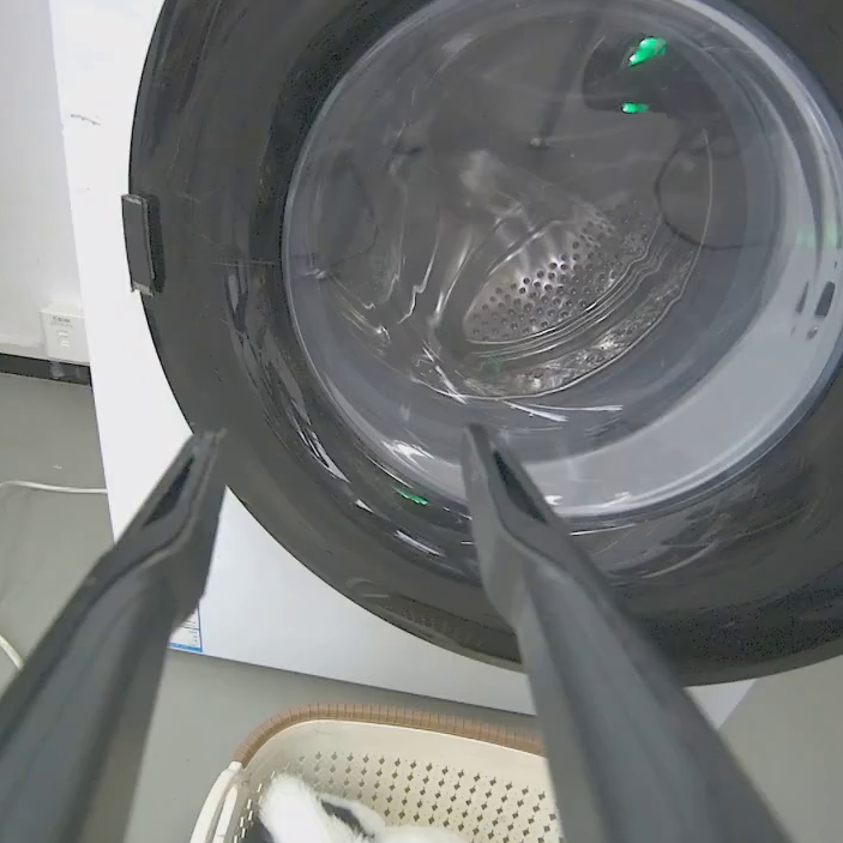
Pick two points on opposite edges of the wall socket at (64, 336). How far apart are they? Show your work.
True span ≈ 11.3 cm
Edge pixels: (60, 304), (68, 362)
Span in the image = √((68 - 60)² + (362 - 304)²) = 59 px
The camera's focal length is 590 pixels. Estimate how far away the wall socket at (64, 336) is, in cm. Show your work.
Distance = focal length · true span / span in the image = 590 · 11.3 / 59 = 113.0 cm
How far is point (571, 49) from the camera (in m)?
0.334
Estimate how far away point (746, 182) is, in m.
0.345
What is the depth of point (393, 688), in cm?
60.2
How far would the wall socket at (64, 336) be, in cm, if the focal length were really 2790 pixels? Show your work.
Distance = focal length · true span / span in the image = 2790 · 11.3 / 59 = 534.4 cm
